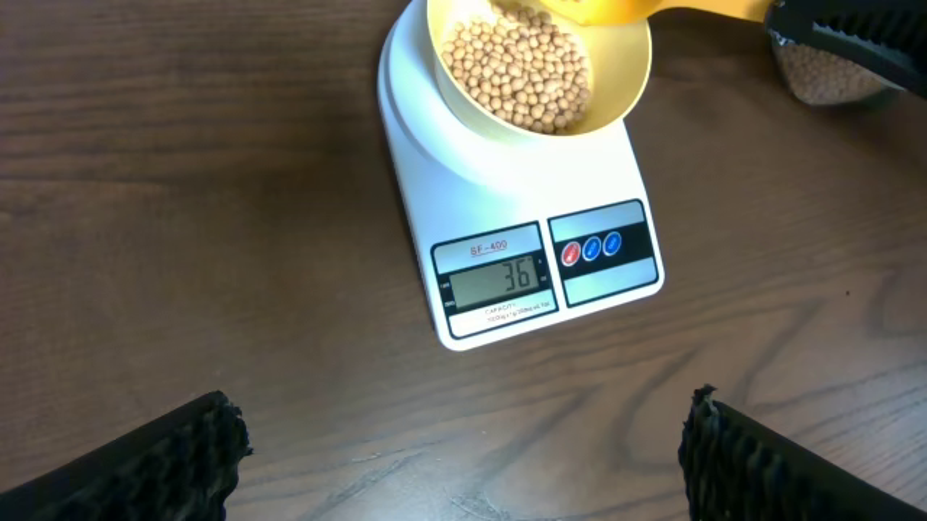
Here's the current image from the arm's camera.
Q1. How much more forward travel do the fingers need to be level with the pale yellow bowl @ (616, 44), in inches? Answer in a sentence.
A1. Ignoring sideways offset, the pale yellow bowl @ (616, 44) is ahead of the fingertips along the gripper's pointing direction by 8.6 inches.

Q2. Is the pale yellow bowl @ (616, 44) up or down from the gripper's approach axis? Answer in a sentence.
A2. For pointing at the pale yellow bowl @ (616, 44), the required vertical shift in gripper coordinates is up.

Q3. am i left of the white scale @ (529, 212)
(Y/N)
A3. Y.

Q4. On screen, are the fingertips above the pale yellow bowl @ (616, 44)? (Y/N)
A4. N.

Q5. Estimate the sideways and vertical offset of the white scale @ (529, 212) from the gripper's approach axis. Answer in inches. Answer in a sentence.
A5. The alignment correction needed for the white scale @ (529, 212) in the tool frame is 1.5 inches right and 0.9 inches down.

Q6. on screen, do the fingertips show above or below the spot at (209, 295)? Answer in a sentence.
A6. In the photo, the fingertips are below the spot at (209, 295).

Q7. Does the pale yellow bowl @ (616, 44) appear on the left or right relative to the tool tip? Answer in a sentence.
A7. To grasp the pale yellow bowl @ (616, 44), the jaws have to slide right.

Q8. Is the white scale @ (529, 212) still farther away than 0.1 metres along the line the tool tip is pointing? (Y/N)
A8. Y.

